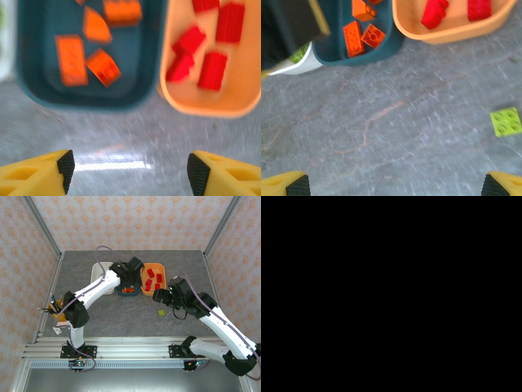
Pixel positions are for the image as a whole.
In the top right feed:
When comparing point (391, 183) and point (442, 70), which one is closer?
point (442, 70)

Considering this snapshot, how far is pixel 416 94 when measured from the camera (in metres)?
0.361

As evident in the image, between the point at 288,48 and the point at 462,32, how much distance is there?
0.206m

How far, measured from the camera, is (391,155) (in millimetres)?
374

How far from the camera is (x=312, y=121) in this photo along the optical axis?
47.0 cm

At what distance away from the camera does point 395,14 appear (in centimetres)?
31.5

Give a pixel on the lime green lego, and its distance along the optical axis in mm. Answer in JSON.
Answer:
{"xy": [506, 121], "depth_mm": 277}

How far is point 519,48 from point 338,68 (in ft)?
1.055

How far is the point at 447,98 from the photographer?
1.100ft

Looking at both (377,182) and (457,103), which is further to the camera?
(377,182)

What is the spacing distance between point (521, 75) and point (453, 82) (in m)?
0.090

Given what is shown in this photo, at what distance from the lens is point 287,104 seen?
516 mm

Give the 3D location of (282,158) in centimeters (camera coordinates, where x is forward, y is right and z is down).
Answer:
(50.7, -25.0, 13.9)

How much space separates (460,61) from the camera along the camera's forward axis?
331mm

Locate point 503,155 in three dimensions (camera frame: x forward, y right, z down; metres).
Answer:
(0.292, 0.151, 0.077)

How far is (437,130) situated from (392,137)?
80 millimetres

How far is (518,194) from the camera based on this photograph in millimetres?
69

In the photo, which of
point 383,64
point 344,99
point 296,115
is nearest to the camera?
point 383,64
